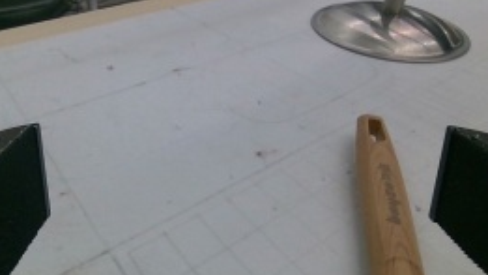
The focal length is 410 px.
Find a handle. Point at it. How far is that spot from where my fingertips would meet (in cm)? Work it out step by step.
Where the fingertips would meet: pixel (235, 140), depth ≈ 11.2 cm
Handle: pixel (395, 257), depth ≈ 16.6 cm
Ahead = object depth - fingertip depth = 16.6 - 11.2 = 5.4 cm
Right of the fingertips ≈ 7.2 cm
Down from the fingertips ≈ 5.2 cm
Total distance = √(ahead² + right² + down²) = √(5.4² + 7.2² + 5.2²) = 10.4 cm
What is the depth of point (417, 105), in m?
0.29
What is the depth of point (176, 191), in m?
0.22
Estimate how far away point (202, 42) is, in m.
0.38
